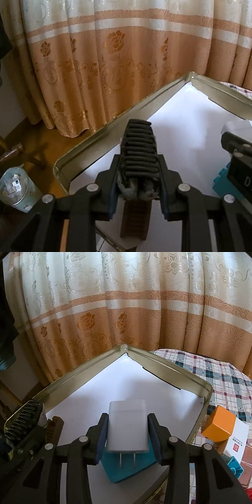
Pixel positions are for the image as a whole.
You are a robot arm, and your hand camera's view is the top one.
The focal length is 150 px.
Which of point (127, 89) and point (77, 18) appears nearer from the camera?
point (77, 18)

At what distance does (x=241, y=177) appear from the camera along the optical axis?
6.4cm

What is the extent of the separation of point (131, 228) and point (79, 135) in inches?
37.98

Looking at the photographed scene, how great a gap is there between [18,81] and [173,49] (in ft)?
3.296

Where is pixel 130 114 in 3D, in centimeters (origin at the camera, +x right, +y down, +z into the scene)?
(0.5, -1.4, 18.0)

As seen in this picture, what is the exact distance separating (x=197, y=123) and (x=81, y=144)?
0.572ft

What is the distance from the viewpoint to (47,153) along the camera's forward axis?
0.921 m

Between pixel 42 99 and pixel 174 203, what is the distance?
100.0cm

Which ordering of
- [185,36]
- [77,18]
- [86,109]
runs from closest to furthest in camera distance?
[185,36], [77,18], [86,109]

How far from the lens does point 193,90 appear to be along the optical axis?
268mm

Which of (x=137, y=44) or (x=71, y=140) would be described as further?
(x=71, y=140)

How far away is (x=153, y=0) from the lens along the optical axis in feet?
0.991

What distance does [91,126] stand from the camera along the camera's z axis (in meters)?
0.799

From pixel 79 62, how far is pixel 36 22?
34.8 centimetres

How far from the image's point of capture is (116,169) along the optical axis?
95mm

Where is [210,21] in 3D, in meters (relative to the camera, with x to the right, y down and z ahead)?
(0.224, -0.282, 0.287)

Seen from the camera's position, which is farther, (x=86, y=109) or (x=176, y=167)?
(x=86, y=109)

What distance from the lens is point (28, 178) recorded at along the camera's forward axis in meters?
0.604

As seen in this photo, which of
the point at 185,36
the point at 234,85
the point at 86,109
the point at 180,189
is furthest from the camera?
the point at 86,109

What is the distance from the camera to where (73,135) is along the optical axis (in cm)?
96.0

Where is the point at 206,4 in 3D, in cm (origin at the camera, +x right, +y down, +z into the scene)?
(20.7, -32.3, 25.8)

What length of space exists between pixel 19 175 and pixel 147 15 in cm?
87.9

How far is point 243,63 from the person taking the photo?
0.312 meters
